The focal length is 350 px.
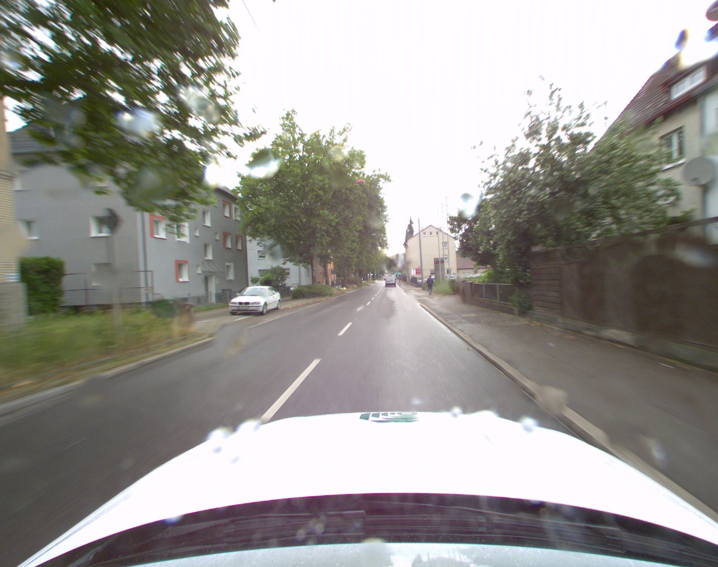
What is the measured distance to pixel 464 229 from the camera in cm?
1608

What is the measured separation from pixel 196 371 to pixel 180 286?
2131 centimetres

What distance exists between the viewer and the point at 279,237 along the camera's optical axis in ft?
106

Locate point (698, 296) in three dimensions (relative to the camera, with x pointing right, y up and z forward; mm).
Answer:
(4782, -186, 4633)

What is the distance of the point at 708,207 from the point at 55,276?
2833 cm

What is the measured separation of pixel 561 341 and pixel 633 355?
59.0 inches

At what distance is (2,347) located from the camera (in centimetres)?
602

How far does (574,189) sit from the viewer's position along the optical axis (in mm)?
9269

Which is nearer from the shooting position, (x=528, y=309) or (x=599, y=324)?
(x=599, y=324)

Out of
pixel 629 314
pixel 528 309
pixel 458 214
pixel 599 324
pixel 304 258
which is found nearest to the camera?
pixel 629 314

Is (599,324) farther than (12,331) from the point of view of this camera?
Yes

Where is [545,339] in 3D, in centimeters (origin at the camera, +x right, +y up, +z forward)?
(399, -118, 728)

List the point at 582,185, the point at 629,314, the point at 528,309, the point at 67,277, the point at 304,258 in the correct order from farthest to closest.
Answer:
the point at 304,258 → the point at 67,277 → the point at 528,309 → the point at 582,185 → the point at 629,314

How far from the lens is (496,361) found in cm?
611

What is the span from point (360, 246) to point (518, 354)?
44744mm

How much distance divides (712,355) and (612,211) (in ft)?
19.9

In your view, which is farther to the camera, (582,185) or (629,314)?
(582,185)

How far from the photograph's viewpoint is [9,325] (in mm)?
6461

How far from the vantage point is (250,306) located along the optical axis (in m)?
17.8

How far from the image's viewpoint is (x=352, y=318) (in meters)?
14.2

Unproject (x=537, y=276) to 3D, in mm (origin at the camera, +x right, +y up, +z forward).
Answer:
(5268, 211, 9997)

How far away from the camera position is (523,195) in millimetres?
9764

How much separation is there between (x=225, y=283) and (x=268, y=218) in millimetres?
8899
